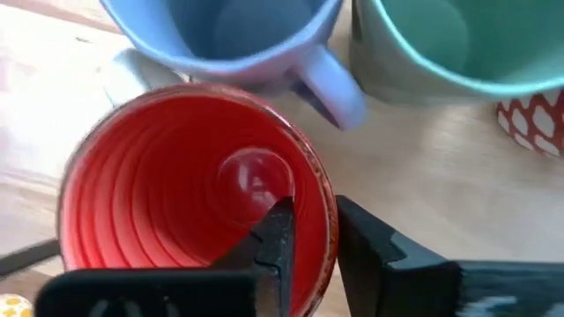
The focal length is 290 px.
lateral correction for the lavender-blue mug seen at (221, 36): left
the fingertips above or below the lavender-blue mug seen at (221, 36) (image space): below
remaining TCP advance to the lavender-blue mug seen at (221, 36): 10.7 centimeters
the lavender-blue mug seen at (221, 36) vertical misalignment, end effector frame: up: 6.6 centimeters
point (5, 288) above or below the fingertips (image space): below
